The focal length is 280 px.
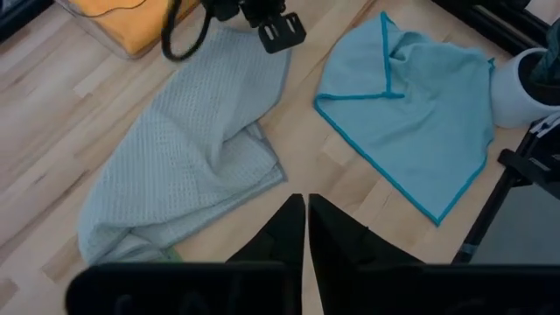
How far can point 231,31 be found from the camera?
459mm

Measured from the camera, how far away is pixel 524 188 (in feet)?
1.427

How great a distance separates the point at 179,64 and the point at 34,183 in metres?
0.262

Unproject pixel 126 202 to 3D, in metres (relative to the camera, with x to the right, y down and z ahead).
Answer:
(-0.200, 0.055, 0.362)

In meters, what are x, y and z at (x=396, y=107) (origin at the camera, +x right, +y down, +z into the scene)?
(0.182, -0.084, 0.447)

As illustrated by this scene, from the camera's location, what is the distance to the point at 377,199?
414mm

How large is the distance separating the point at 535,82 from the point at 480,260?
26.7 cm

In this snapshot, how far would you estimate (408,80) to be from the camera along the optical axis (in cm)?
44.8

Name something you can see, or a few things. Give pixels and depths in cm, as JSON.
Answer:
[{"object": "white pot", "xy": [525, 87], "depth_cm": 40.3}, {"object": "grey towel", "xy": [193, 157], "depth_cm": 39.1}]

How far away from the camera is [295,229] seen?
74mm

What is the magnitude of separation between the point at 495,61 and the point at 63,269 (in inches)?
28.91

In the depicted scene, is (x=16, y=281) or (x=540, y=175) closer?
(x=16, y=281)

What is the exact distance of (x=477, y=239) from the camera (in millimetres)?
412

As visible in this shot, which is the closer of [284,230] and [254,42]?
[284,230]

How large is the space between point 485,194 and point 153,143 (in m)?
0.499

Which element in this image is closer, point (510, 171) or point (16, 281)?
point (16, 281)

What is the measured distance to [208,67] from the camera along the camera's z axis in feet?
1.456

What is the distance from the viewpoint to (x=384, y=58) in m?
0.445
